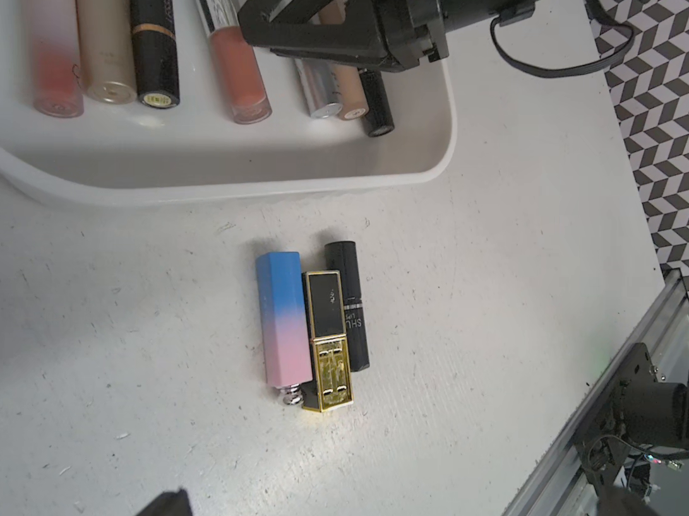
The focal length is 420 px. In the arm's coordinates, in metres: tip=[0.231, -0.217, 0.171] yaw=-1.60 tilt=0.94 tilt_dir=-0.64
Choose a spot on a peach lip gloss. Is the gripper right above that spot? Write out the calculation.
Peach lip gloss: pixel (236, 55)
Where the gripper would land: (182, 429)
Error right in the picture: about 0.003 m
Error up in the picture: about 0.196 m
Picture right, in the arm's axes = (cos(yaw), sin(yaw)) = (cos(-1.60), sin(-1.60)) = (-0.029, -1.000)
Picture up, in the arm's axes = (-sin(yaw), cos(yaw)) = (1.000, -0.029)
Move = error right * picture right + error up * picture up = 0.003 * (-0.029, -1.000) + 0.196 * (1.000, -0.029) = (0.196, -0.009) m
New position = tip + move = (0.231, -0.217) + (0.196, -0.009) = (0.427, -0.226) m
Distance to move = sqrt(0.196^2 + (-0.009)^2) = 0.196 m
Lined up (within 0.02 m)? 0.196 >= 0.02, so no
